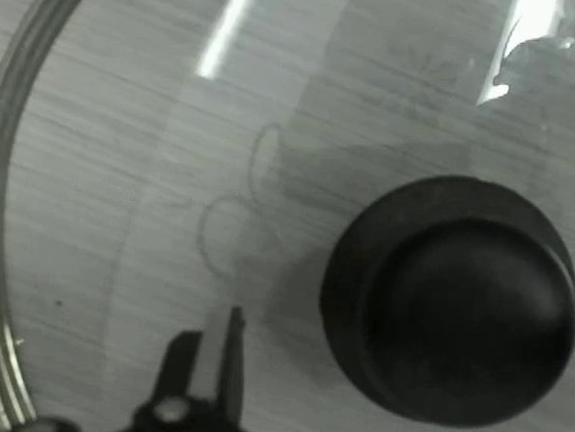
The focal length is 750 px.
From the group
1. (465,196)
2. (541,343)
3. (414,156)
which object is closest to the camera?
(541,343)

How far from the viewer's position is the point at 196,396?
0.401 ft

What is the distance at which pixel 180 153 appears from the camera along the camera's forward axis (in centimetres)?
21.2

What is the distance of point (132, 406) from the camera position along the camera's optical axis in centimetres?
22.0

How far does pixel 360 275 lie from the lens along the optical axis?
168 mm

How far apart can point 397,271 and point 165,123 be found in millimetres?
86

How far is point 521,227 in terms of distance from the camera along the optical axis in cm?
16.3

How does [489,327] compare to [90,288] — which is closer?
[489,327]

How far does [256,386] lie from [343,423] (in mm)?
28

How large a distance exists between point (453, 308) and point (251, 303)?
74 mm

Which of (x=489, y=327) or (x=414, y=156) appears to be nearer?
(x=489, y=327)

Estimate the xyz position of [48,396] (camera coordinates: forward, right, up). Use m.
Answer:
(0.221, -0.070, -0.053)

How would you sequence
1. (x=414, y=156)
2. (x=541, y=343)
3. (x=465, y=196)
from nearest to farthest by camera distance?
1. (x=541, y=343)
2. (x=465, y=196)
3. (x=414, y=156)

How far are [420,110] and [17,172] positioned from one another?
11.4 centimetres

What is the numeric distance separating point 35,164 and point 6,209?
0.62 inches

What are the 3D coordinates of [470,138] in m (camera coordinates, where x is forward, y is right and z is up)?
(0.208, 0.051, 0.021)

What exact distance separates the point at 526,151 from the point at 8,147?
0.144 meters

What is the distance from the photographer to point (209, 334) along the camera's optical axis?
141mm

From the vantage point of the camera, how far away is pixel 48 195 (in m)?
0.215

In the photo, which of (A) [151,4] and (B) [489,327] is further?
(A) [151,4]

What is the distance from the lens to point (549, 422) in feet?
0.706

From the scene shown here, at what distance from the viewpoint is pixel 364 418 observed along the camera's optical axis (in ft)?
0.713

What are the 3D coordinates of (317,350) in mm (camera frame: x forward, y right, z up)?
(216, 9, -39)
